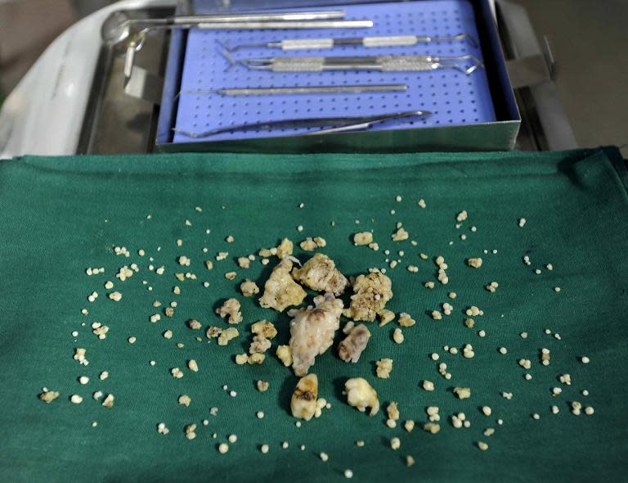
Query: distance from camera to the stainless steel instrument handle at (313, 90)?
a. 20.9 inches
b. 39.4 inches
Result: a. 20.9 inches
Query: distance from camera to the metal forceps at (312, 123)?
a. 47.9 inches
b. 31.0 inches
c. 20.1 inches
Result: c. 20.1 inches
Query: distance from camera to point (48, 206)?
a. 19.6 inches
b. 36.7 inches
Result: a. 19.6 inches
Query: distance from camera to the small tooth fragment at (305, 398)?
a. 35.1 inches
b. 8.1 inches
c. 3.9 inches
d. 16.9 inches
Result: d. 16.9 inches
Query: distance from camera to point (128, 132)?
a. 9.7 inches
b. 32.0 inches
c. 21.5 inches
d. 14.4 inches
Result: c. 21.5 inches
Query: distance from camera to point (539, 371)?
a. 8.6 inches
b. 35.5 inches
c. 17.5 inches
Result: c. 17.5 inches
